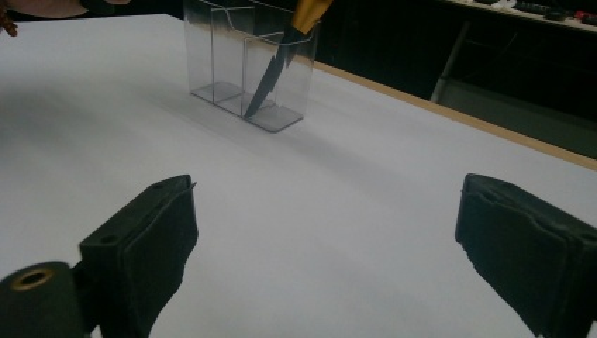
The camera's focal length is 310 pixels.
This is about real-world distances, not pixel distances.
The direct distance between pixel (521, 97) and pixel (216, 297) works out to 73.1in.
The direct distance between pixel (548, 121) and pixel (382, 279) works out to 68.1in.
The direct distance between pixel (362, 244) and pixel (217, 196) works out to 4.3in.
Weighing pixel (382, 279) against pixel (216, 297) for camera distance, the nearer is pixel (216, 297).
